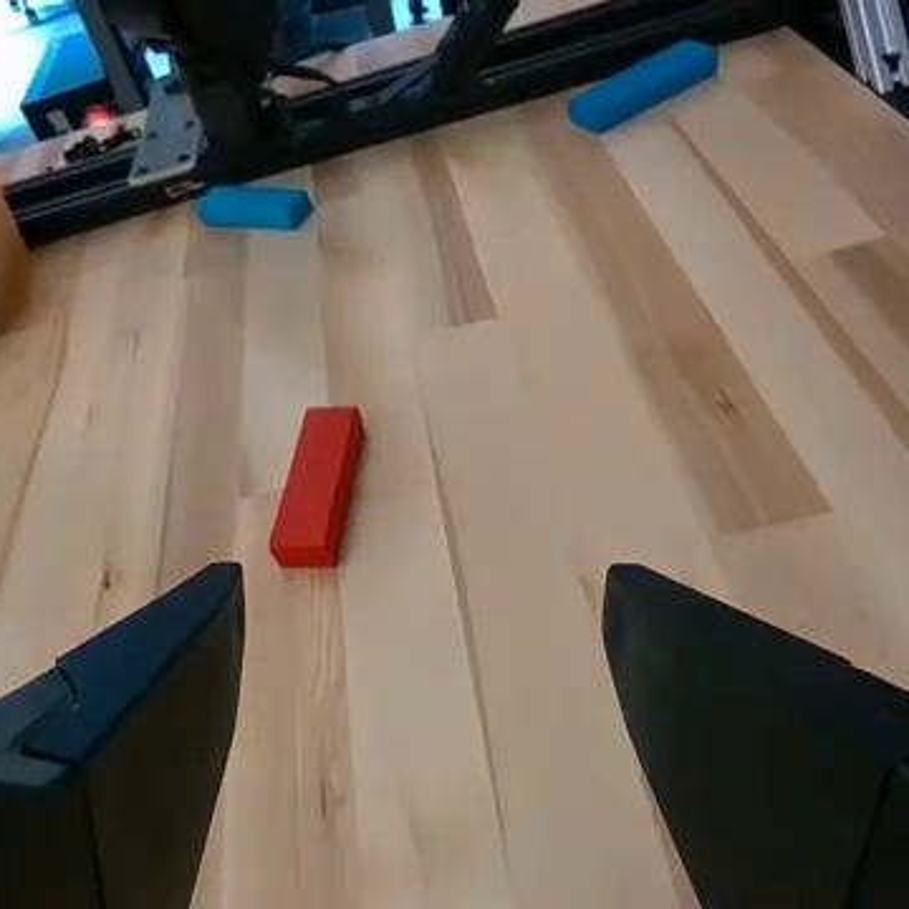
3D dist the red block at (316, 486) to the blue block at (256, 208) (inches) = 10
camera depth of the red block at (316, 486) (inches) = 13
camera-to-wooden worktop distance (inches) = 13
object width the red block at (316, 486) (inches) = 1
